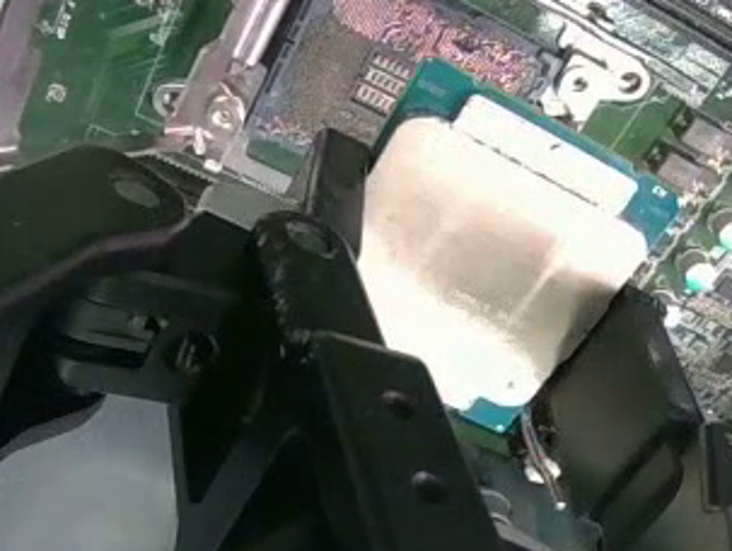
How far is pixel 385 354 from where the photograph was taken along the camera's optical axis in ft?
0.32

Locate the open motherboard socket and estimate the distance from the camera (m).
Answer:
(397, 47), 0.222 m

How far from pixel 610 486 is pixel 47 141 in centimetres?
16.9

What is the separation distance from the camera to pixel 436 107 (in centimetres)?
13.8

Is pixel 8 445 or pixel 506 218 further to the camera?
pixel 506 218

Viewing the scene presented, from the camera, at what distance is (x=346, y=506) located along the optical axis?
78mm

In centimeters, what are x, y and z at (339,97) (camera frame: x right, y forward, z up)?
(-0.6, 22.9, 4.2)

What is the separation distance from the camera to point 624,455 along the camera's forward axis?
0.13 m

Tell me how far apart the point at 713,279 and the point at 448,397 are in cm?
11.8

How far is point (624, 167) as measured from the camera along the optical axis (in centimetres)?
14.2

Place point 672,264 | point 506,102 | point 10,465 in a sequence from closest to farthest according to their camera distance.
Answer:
point 506,102
point 10,465
point 672,264

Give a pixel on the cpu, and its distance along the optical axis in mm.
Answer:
(486,252), 147 mm

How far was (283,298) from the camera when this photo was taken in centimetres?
10.2

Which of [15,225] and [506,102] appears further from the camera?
[506,102]

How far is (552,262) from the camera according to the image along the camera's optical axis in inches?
5.78

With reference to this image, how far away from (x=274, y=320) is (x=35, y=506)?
131 mm

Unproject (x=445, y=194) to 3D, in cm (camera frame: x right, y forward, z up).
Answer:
(1.2, 14.2, 1.2)

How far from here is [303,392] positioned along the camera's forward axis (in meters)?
0.09

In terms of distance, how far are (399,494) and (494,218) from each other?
2.87 inches
